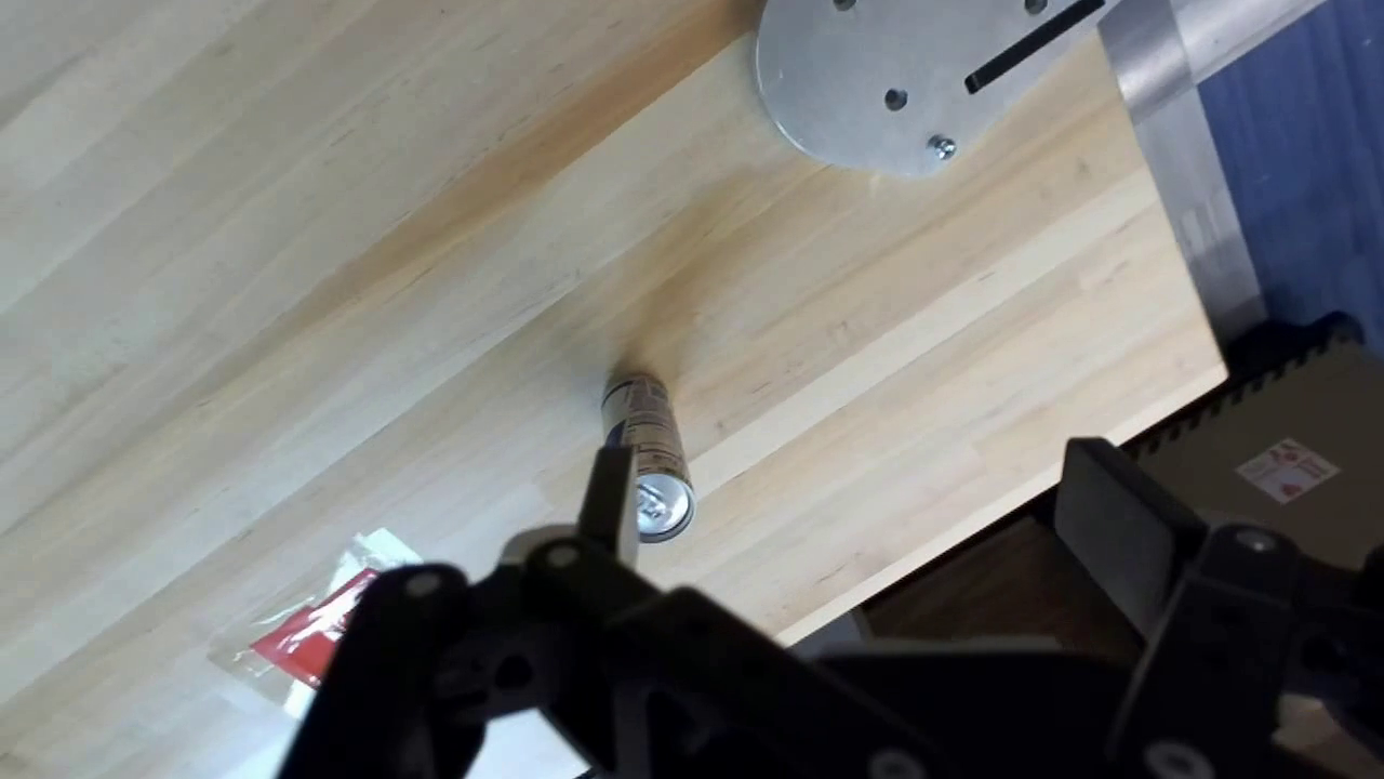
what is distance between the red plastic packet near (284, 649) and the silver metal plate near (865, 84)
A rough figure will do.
Around 62 centimetres, point to point.
